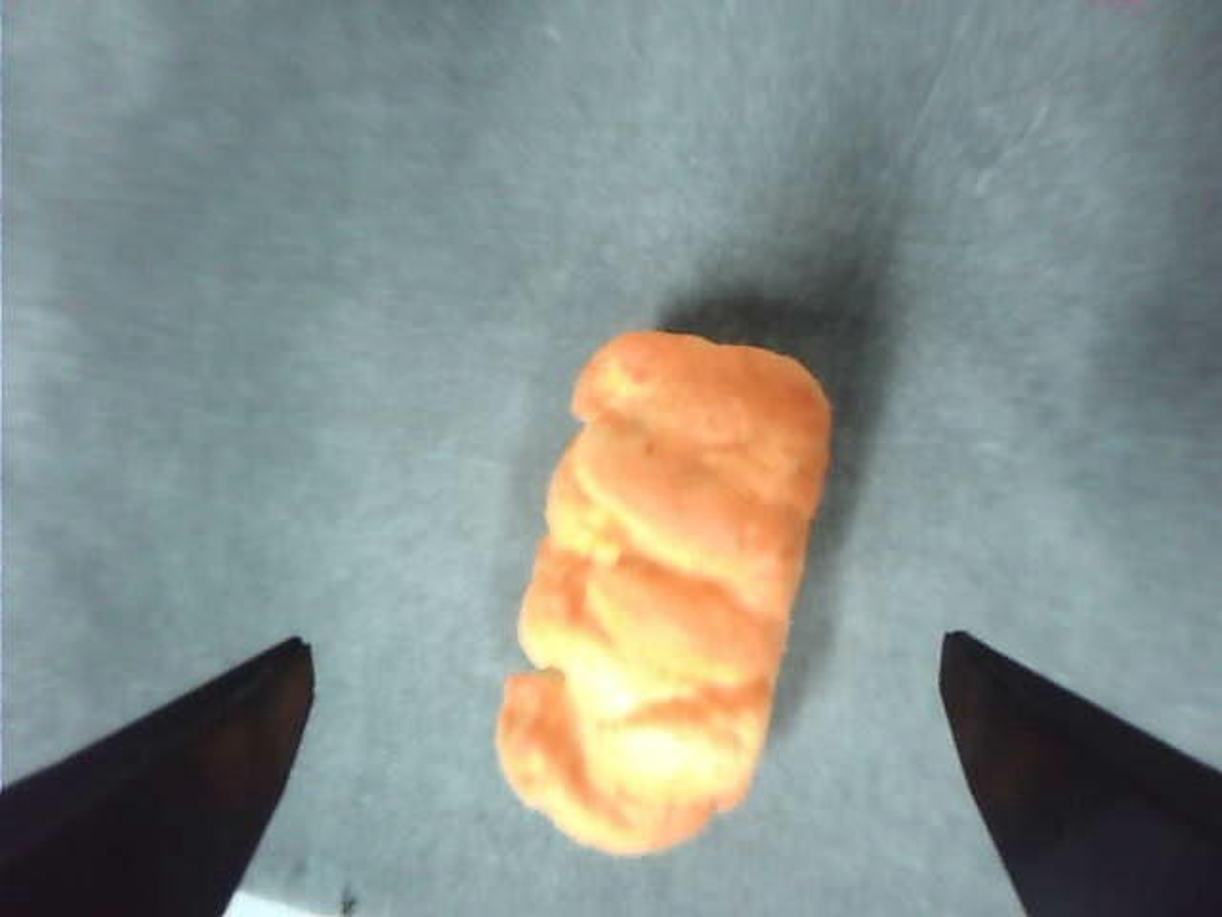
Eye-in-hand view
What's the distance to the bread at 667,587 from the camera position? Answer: About 159mm from the camera.
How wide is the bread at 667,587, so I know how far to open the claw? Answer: About 53mm.
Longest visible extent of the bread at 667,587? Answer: Roughly 99mm.
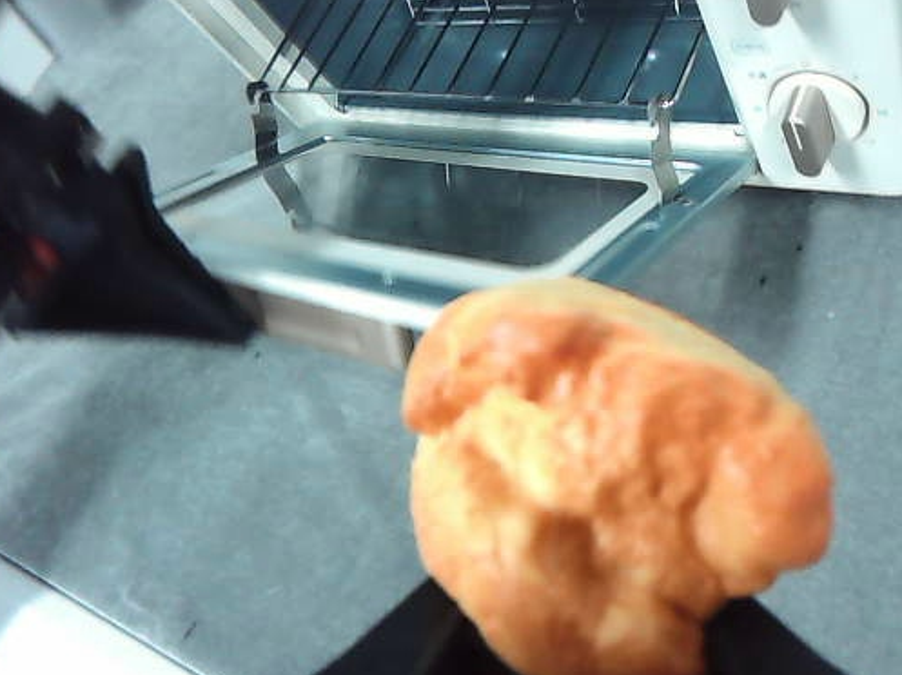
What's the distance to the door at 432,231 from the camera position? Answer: About 476mm from the camera.
